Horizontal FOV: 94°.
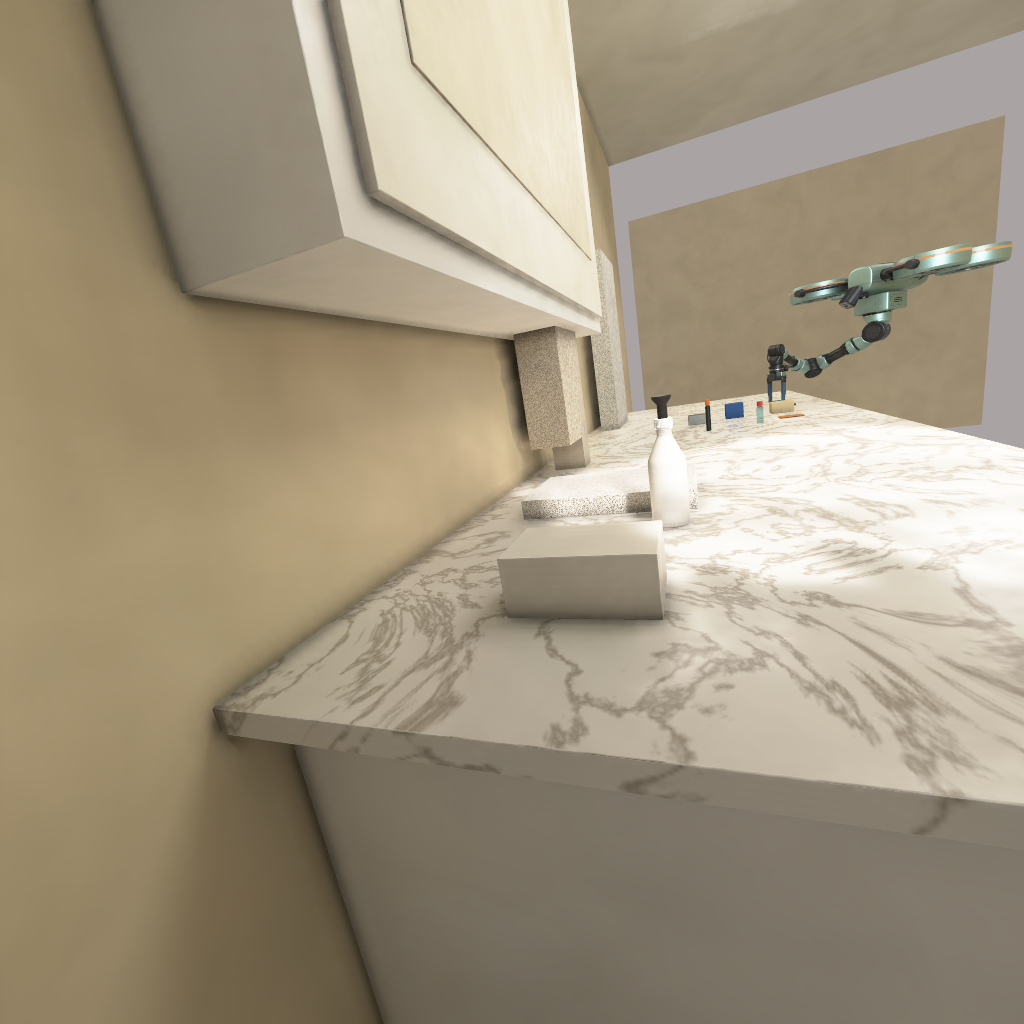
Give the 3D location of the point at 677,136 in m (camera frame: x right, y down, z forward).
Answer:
(1.371, -3.111, 3.922)

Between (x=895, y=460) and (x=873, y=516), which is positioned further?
(x=895, y=460)

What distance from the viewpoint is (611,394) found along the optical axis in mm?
2603

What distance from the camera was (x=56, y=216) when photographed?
16.98 inches

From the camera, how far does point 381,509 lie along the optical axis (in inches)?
33.43

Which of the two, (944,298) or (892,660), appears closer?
(892,660)

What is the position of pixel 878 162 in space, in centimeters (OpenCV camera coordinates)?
(386.5, -368.5, 499.2)

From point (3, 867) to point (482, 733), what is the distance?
1.263 ft

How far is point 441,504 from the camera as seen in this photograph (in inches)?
41.39

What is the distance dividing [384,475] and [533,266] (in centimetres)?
52.8

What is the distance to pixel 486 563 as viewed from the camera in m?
0.85

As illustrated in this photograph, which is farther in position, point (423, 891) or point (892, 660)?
point (423, 891)

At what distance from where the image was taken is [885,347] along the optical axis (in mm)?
5408

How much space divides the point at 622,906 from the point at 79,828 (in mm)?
537

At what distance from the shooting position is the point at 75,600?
42.6 cm

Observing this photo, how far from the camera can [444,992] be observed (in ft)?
2.24

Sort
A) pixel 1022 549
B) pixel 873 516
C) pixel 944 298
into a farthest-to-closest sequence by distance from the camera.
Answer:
pixel 944 298, pixel 873 516, pixel 1022 549

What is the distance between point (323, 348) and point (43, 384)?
1.226 feet

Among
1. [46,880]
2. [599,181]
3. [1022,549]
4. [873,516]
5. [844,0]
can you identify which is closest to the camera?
[46,880]

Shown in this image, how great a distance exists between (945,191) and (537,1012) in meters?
7.32

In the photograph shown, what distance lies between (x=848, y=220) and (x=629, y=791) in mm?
6930

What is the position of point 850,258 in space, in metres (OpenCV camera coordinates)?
(3.781, -2.832, 5.288)

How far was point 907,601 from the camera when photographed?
1.694 feet
